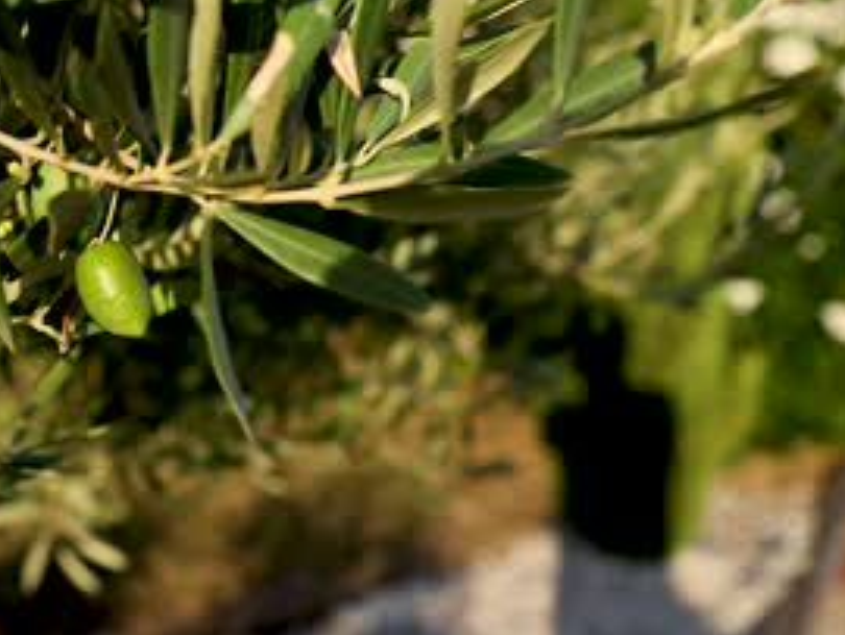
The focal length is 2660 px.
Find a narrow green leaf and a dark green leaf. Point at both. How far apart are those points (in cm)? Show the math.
Narrow green leaf: pixel (458, 7), depth ≈ 47.3 cm
Dark green leaf: pixel (327, 261), depth ≈ 52.6 cm
Difference across the image ≈ 5.0 cm
Depth difference = 52.6 - 47.3 = 5.3 cm
Total distance = √(difference across the image² + depth difference²) = √(5.0² + 5.3²) = 7.3 cm
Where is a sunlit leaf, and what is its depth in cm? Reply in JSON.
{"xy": [220, 336], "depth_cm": 52.6}
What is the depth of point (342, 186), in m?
0.515
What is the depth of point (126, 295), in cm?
52.5
